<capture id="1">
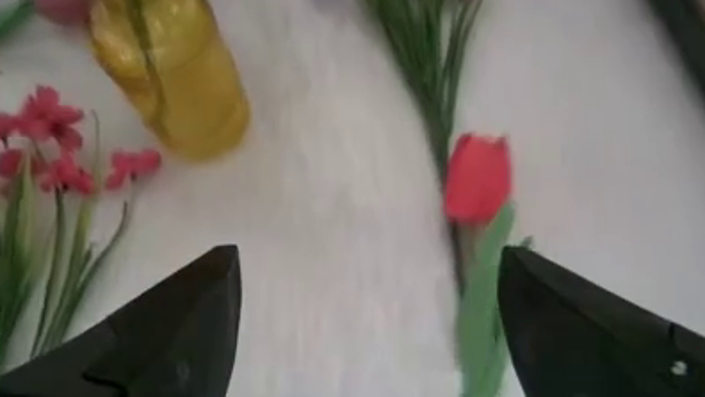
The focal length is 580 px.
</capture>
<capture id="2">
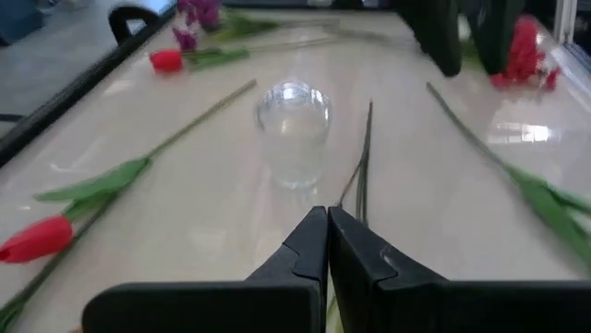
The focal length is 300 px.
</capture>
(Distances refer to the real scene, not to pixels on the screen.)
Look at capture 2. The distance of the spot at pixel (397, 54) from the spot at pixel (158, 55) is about 0.38 m.
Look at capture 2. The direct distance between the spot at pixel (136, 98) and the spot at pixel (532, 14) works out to 0.72 m.
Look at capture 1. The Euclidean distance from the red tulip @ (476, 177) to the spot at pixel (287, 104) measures 0.13 m.
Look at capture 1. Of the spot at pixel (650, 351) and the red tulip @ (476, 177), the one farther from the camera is the red tulip @ (476, 177).
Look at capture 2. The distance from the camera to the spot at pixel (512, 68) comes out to 0.42 m.
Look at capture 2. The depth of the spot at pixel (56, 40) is 2.76 m.
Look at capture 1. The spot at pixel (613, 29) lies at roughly 0.37 m from the camera.
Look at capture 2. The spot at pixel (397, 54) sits 0.50 m from the camera.
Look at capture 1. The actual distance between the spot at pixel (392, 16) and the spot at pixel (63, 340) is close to 0.28 m.
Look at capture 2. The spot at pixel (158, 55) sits 0.46 m from the camera.
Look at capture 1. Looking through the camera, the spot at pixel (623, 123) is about 0.34 m away.
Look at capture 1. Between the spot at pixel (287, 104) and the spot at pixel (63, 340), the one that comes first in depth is the spot at pixel (63, 340).
